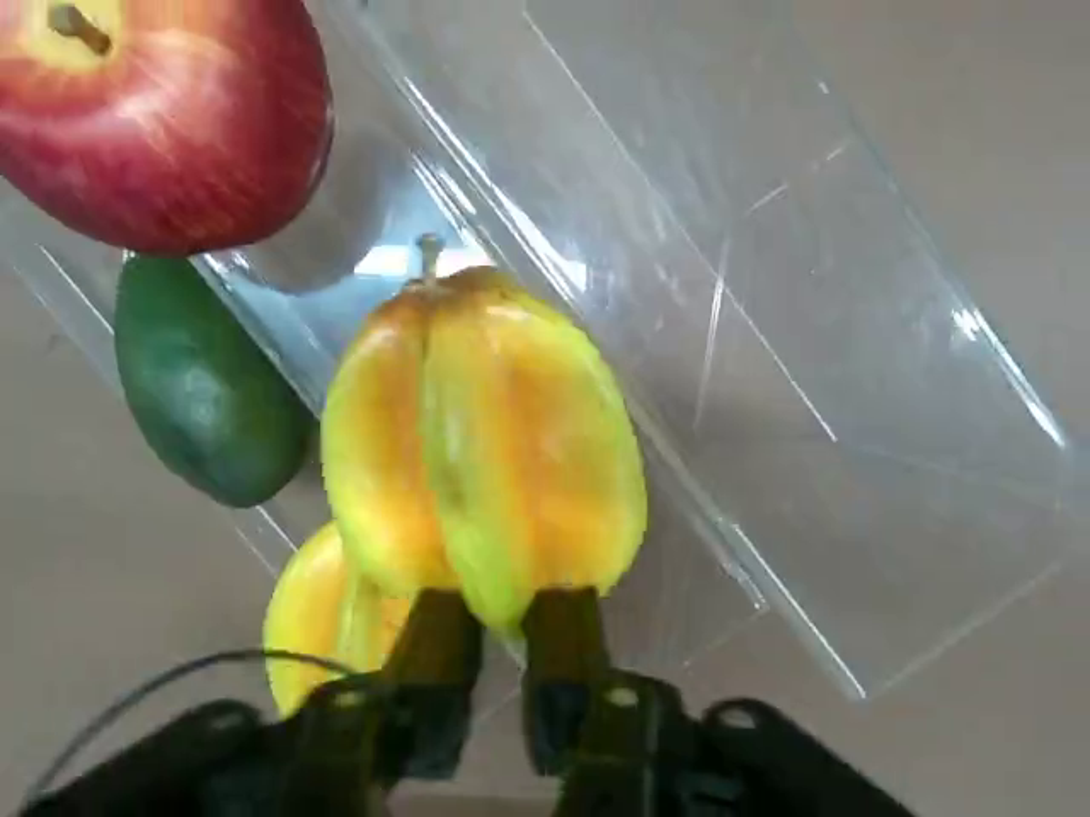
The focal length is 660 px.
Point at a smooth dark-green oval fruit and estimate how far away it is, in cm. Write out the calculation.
Location: (217, 412)
Opposite edges: (119, 290), (278, 489)
Size in pixels = √((278 − 119)² + (489 − 290)²) = 255 px
True size ≈ 8.7 cm
Depth = focal length × true size ÷ size in pixels = 660 × 8.7 ÷ 255 = 22.5 cm
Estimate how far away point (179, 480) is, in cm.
30.4
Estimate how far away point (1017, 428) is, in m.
0.297
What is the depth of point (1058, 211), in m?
0.284
